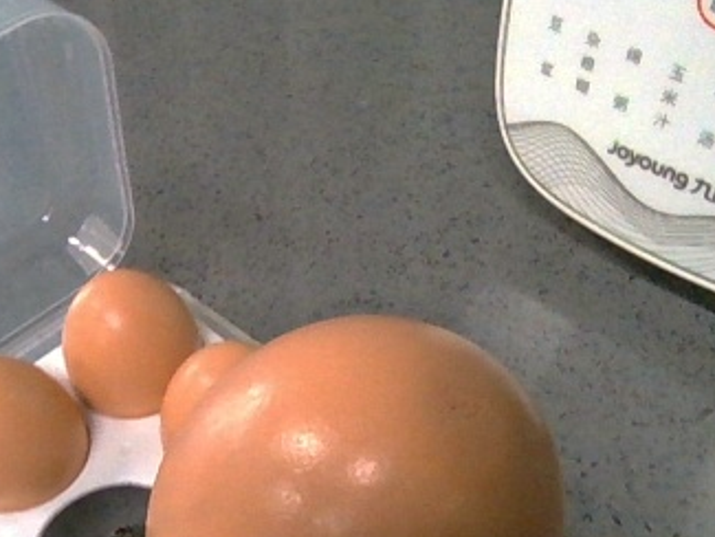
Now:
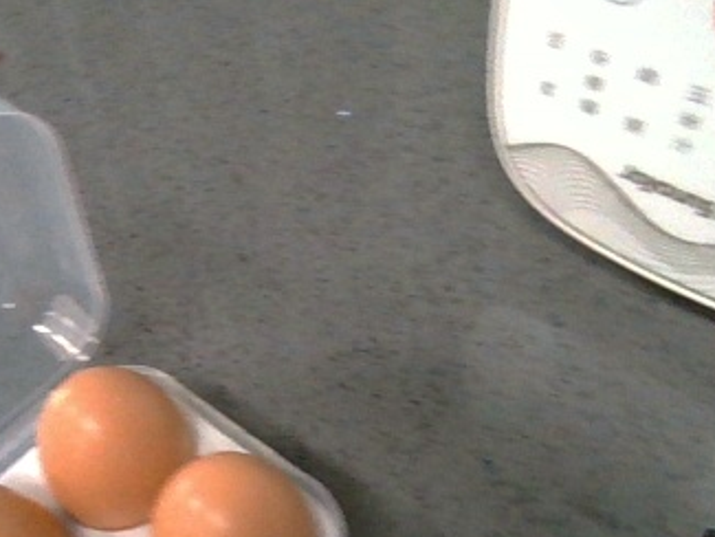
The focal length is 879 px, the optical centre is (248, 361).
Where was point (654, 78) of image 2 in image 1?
[640, 57]
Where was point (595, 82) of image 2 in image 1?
[588, 62]
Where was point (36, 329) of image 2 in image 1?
[69, 240]
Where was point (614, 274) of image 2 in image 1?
[597, 249]
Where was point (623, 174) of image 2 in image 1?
[609, 150]
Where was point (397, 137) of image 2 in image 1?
[409, 126]
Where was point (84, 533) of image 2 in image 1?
[98, 419]
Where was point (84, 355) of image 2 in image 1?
[111, 265]
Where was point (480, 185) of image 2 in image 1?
[483, 171]
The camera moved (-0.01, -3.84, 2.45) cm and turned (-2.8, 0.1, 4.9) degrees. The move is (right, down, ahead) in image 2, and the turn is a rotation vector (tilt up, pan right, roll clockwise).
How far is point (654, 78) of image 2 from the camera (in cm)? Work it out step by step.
In image 1: (640, 57)
Lens distortion: small
Corrected for the turn = (640, 57) rotated by (2.8, -0.1, -4.9) degrees = (616, -25)
Parallax in y = -25 - 78 = -103 px
Pixels from centre = -25 - 361 = -386 px
Depth = (focal length * move down - pixels from centre * move ahead) / parallax = (879 * (-3.84) - (-386) * 2.45) / (-103) = (-3375.36 - (-945.7)) / (-103) = -2429.66 / (-103) = 23.6 cm
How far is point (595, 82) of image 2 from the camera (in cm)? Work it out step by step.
In image 1: (588, 62)
Lens distortion: small
Corrected for the turn = (588, 62) rotated by (2.8, -0.1, -4.9) degrees = (564, -15)
Parallax in y = -15 - 82 = -97 px
Pixels from centre = -15 - 361 = -376 px
Depth = (focal length * move down - pixels from centre * move ahead) / parallax = (879 * (-3.84) - (-376) * 2.45) / (-97) = (-3375.36 - (-921.2)) / (-97) = -2454.16 / (-97) = 25.3 cm
